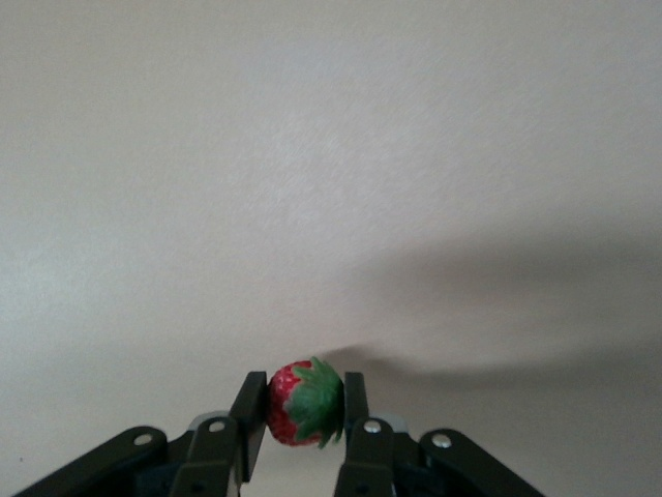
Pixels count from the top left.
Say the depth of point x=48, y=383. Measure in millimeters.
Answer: 233 mm
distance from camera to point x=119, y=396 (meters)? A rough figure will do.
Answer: 0.22 m
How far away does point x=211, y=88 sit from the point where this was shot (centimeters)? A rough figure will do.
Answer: 19 cm
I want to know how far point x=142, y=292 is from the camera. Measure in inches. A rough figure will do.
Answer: 8 in
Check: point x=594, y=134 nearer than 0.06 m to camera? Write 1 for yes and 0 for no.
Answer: 0
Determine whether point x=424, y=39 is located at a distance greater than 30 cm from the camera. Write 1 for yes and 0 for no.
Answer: 0
